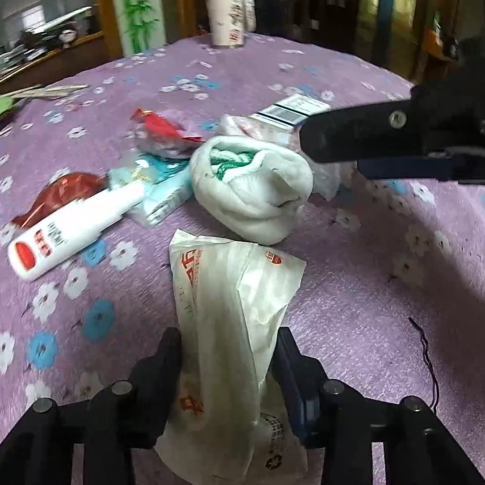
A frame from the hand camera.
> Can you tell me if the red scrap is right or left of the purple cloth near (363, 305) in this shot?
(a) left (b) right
a
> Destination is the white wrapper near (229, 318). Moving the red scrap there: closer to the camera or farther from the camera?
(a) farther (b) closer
b
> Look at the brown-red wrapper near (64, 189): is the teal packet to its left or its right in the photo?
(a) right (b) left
a
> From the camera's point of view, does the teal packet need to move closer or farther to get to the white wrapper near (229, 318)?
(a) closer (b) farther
a
